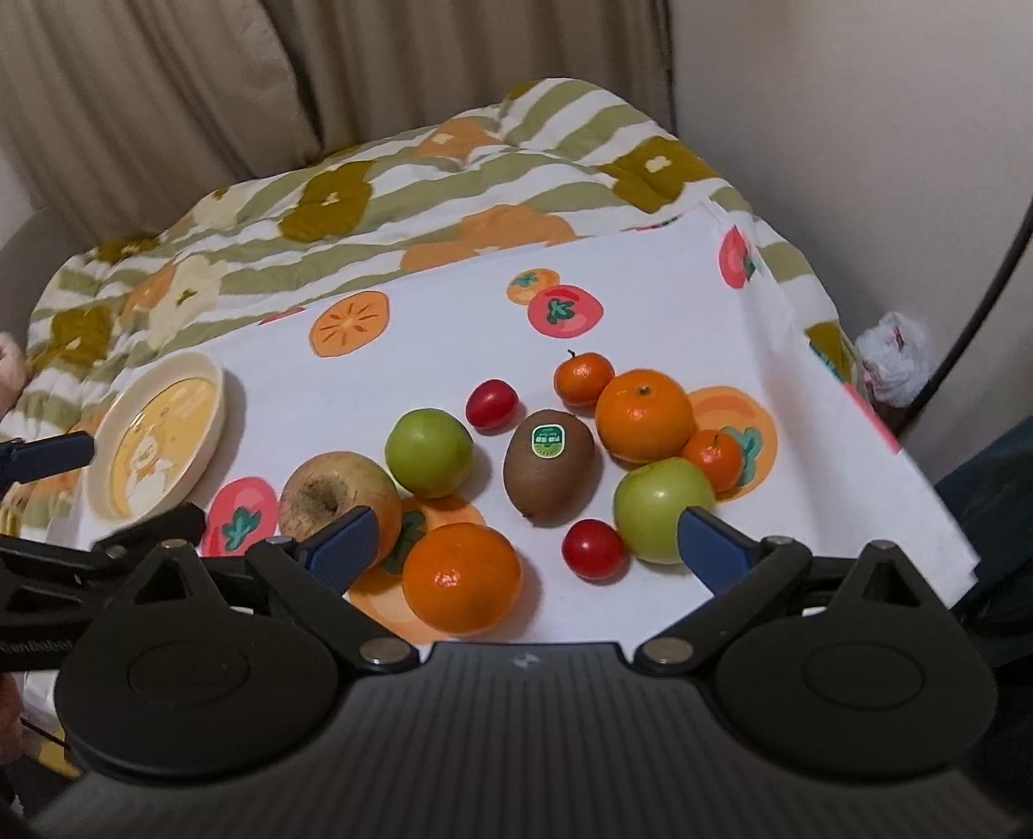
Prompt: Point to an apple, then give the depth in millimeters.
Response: (336, 494), 241 mm

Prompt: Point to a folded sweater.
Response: No folded sweater in this image

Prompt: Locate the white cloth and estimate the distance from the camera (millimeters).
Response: (646, 259), 406 mm

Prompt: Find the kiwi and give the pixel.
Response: (549, 472)

